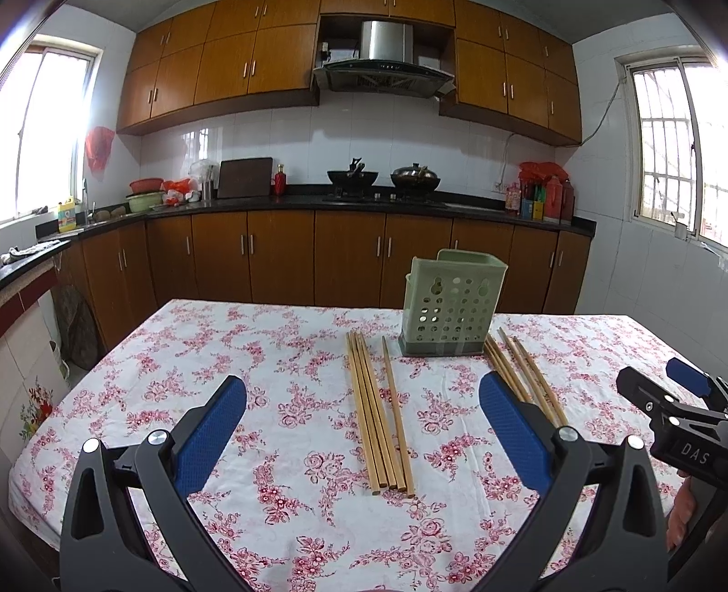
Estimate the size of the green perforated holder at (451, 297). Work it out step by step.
Actual size ≈ 15.7 cm
Edges: (446, 356), (459, 250)
Size in pixels = √((459 - 446)² + (356 - 250)²) = 107 px
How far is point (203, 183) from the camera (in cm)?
174.1
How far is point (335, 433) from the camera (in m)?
0.255
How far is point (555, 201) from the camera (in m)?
1.602
